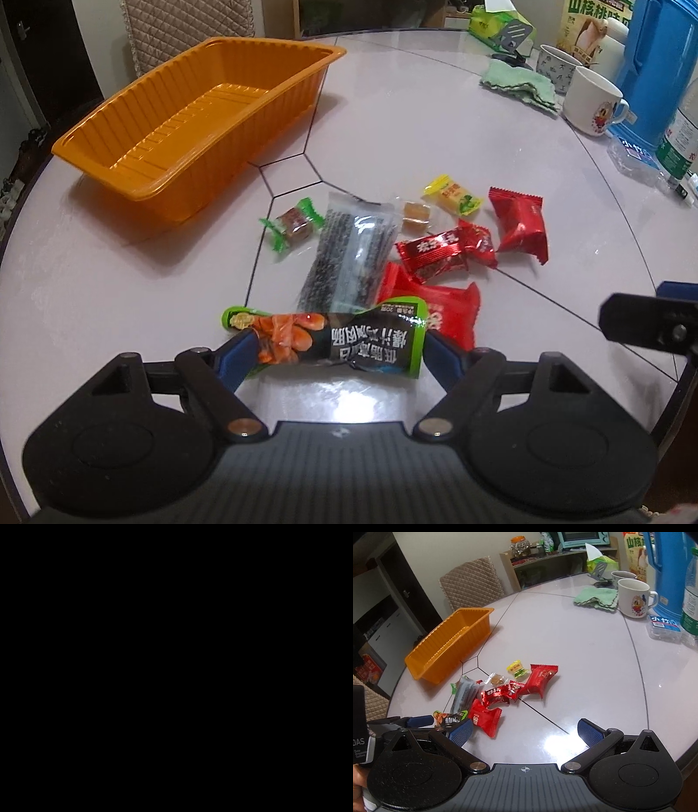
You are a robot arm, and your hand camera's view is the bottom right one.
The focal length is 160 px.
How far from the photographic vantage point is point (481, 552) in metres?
0.99

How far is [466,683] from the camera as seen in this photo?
28.1cm

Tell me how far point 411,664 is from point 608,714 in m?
0.51

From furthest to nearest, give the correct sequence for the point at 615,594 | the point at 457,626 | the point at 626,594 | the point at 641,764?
1. the point at 457,626
2. the point at 615,594
3. the point at 626,594
4. the point at 641,764

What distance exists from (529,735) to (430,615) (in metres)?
3.25

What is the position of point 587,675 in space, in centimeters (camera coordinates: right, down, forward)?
(10.8, -0.9, 26.4)

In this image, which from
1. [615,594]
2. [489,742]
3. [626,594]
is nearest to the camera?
[489,742]

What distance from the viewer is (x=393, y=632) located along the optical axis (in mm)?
1892

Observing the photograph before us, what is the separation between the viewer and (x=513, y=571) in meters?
0.85

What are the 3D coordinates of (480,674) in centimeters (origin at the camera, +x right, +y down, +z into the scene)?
(-10.0, -1.5, 34.9)

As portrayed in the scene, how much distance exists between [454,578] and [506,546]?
0.52 metres

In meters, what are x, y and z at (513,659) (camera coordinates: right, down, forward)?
(-0.024, -0.046, 0.344)

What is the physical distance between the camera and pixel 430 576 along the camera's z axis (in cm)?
100.0

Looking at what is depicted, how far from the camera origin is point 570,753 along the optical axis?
7.74 inches

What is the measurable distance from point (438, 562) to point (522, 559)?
726mm

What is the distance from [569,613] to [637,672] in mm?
246

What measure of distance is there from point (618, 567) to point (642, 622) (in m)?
0.34

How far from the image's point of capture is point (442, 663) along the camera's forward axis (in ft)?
1.16

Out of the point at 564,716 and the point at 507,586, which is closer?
the point at 564,716

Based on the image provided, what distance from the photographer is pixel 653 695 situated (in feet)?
0.65

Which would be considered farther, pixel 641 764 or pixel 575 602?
pixel 575 602

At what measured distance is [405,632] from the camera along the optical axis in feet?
7.26

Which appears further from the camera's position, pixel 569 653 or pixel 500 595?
pixel 500 595
